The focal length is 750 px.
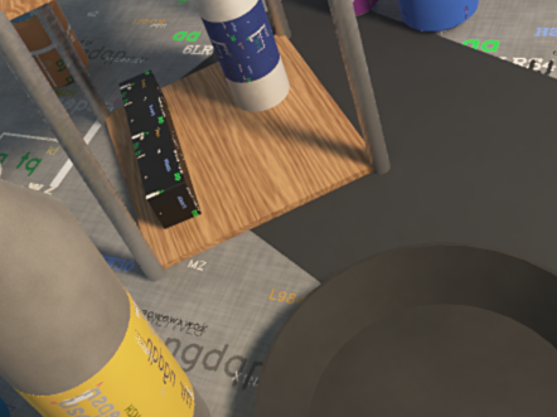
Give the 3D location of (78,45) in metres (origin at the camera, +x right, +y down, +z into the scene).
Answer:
(-0.244, -0.199, 0.897)

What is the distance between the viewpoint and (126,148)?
0.786 metres

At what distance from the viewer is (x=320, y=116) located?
739mm

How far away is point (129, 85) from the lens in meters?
0.779

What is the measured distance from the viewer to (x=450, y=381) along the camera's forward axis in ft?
1.757

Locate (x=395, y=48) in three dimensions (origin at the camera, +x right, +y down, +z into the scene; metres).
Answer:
(0.121, -0.167, 0.787)

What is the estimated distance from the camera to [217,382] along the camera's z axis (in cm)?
58.7

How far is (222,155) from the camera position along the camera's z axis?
74.0 cm

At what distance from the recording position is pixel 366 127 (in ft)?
2.091

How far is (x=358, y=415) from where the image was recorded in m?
0.536

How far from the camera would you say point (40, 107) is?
1.678ft
